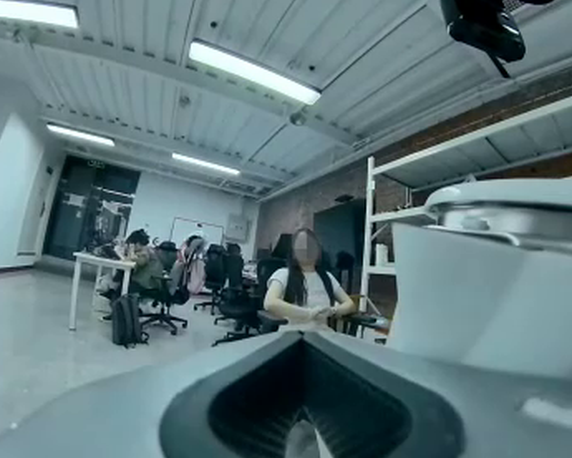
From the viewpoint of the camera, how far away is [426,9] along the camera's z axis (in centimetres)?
126.2

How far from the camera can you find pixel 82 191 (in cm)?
416.8

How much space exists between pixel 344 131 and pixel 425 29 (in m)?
1.737

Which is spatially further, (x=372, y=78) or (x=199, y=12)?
(x=372, y=78)

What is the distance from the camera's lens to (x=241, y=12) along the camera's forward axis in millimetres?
1580

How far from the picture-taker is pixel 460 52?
5.052 ft

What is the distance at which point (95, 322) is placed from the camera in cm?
230.2

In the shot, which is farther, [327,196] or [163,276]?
[327,196]

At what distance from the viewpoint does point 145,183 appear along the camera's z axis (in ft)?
15.256

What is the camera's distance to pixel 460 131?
187.5 cm

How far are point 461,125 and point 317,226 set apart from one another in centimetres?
191.8

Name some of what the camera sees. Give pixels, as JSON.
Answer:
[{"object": "kettle", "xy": [562, 277]}]

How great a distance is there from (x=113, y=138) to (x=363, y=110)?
3850 mm

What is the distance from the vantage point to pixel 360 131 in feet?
10.228

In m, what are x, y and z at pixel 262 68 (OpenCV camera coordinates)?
(-0.196, -1.266, 1.757)

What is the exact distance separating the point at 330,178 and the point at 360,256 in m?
1.659

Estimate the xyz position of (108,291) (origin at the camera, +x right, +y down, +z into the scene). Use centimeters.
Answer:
(-202.1, 73.3, 253.0)

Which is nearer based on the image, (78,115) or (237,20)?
(237,20)
